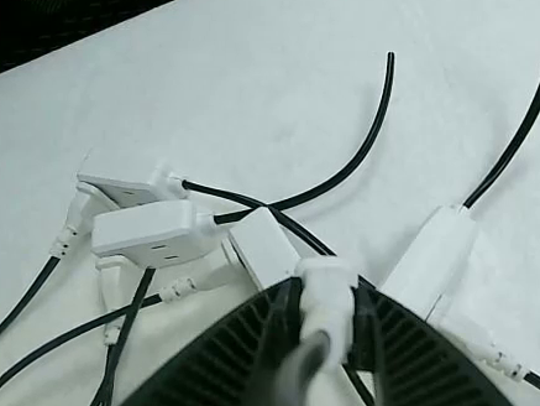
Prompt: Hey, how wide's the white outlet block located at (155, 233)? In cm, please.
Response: Approximately 3.0 cm.

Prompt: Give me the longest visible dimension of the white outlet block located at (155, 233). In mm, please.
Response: Approximately 53 mm.

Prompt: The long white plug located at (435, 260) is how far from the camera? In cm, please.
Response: Approximately 21.2 cm.

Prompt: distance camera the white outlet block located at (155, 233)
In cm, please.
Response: Approximately 24.4 cm.

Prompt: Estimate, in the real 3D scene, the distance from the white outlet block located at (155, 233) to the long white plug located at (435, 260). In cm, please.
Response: Approximately 12.0 cm.

